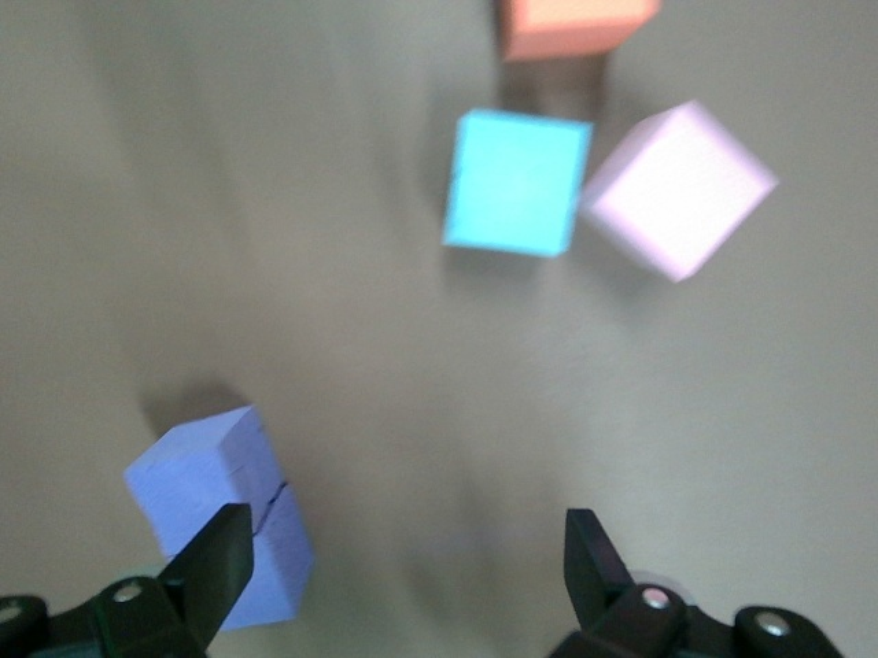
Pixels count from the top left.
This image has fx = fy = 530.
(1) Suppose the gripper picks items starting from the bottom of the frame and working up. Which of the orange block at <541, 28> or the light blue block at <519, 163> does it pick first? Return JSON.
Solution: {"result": "the light blue block"}
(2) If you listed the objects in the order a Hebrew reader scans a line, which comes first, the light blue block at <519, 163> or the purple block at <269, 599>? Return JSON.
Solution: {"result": "the light blue block"}
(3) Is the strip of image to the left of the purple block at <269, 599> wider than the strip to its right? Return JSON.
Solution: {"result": "no"}
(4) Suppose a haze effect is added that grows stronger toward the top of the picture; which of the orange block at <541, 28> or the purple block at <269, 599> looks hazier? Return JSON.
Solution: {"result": "the orange block"}
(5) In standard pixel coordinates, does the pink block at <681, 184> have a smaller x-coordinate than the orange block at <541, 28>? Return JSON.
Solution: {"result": "no"}
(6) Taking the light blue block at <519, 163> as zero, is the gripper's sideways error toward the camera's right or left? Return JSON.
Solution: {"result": "left"}
